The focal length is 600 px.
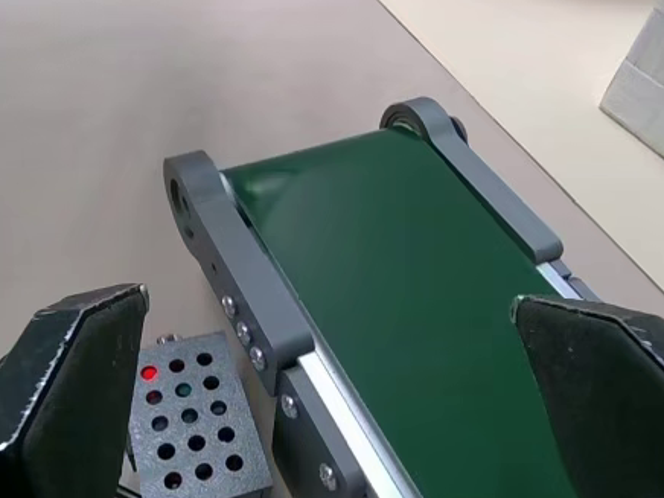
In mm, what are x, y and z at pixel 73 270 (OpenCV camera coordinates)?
(-110, 9, 249)

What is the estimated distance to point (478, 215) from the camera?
0.22 meters

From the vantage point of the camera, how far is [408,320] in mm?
179

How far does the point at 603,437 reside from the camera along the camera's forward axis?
0.08 metres

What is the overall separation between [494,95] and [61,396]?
371mm

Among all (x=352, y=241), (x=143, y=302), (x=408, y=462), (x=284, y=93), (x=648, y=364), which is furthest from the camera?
(x=284, y=93)

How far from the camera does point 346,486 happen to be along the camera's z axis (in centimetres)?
14.8

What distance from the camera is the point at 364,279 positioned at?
7.40 inches

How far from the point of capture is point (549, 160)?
0.35 meters

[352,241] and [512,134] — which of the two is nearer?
[352,241]

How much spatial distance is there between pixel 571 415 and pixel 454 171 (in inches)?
6.09

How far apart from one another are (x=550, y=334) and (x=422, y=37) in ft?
1.22

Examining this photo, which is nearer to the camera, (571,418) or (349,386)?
(571,418)

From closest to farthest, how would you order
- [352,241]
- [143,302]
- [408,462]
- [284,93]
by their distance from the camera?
[143,302], [408,462], [352,241], [284,93]

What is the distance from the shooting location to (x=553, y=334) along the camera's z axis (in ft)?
0.30

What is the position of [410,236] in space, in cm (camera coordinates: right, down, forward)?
(2.6, -0.4, 20.4)

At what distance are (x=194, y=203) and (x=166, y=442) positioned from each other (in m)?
0.08

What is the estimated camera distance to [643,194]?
33.9 cm

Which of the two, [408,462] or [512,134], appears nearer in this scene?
[408,462]

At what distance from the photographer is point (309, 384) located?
16.7 centimetres

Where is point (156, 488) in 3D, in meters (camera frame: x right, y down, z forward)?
(-0.053, 0.072, 0.175)

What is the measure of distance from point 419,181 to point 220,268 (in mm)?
80

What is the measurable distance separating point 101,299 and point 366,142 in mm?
172
